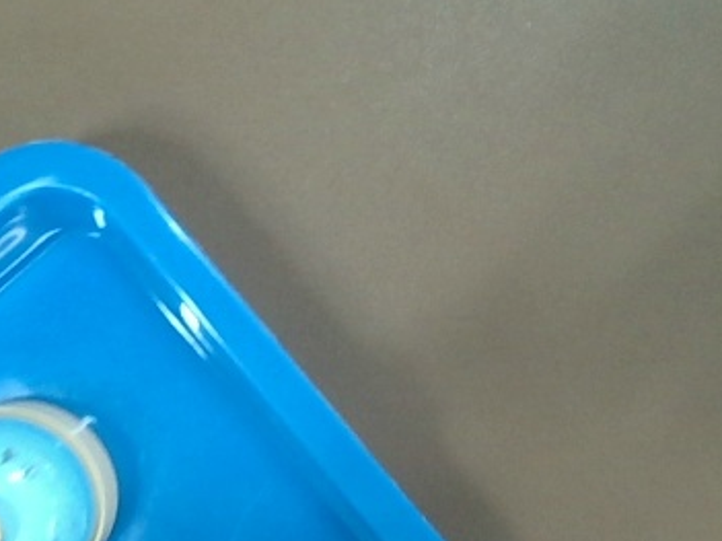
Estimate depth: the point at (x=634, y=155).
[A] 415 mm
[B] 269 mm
B
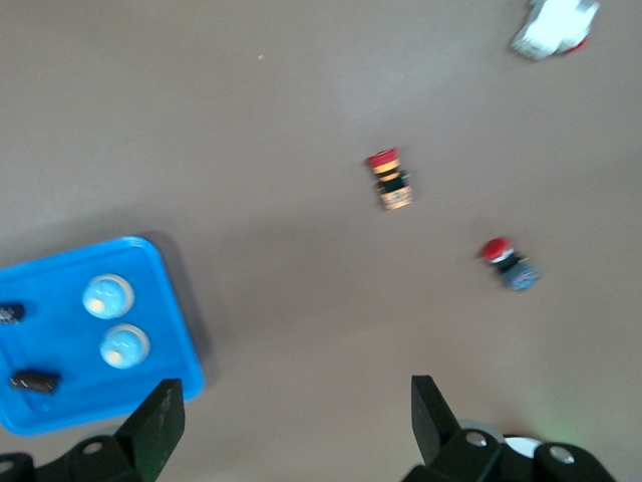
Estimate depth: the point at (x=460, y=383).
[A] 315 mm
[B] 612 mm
B
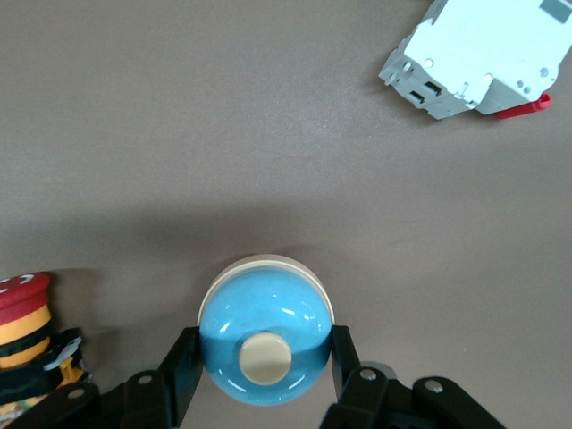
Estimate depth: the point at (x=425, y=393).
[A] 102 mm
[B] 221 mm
A
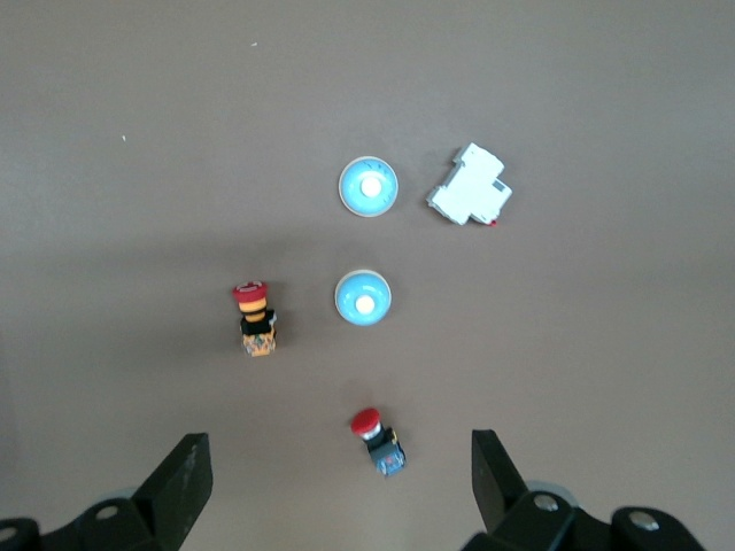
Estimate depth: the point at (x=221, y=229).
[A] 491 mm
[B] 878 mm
A
